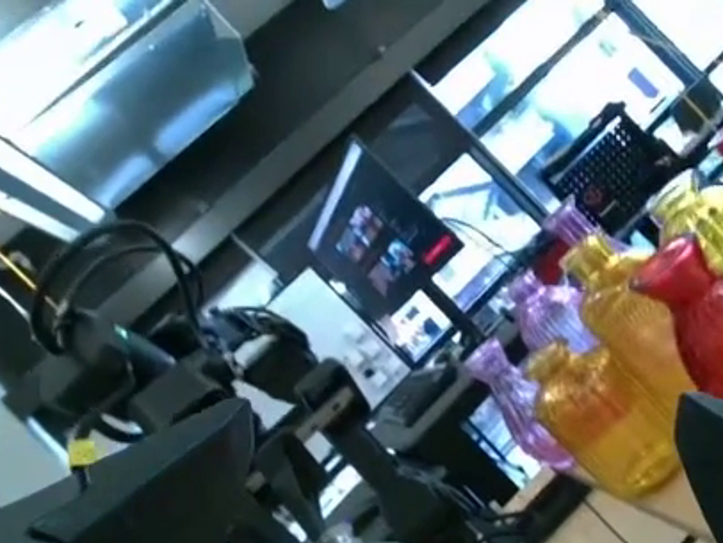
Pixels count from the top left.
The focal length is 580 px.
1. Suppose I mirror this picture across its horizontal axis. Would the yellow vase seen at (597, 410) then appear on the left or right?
Right
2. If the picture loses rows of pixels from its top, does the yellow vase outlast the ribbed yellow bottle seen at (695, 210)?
Yes
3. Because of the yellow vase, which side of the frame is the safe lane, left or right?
Left
